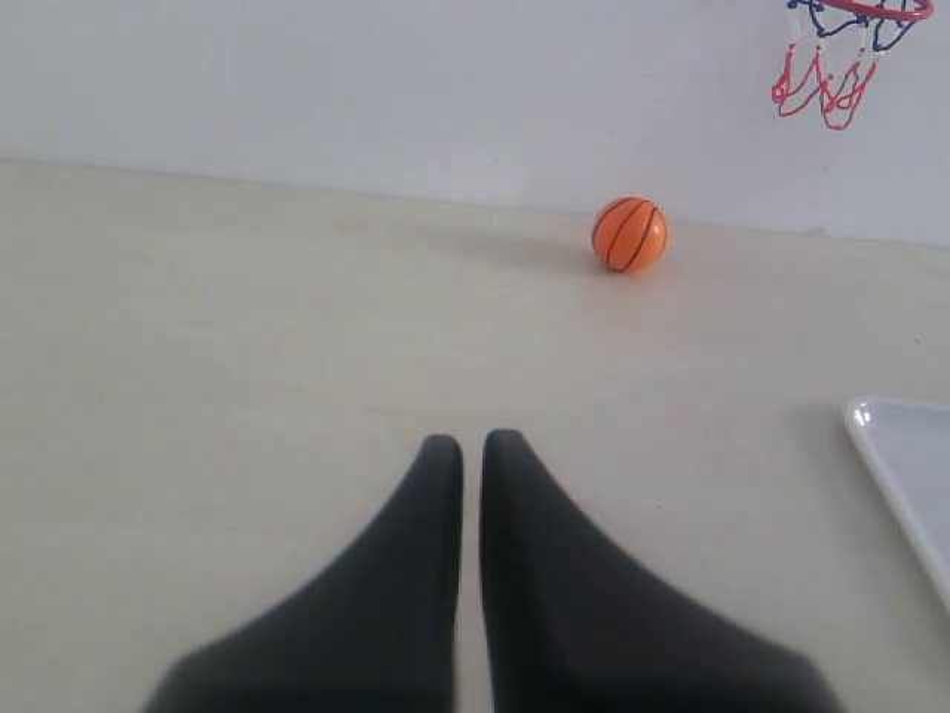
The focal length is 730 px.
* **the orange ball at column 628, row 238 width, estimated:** 58 mm
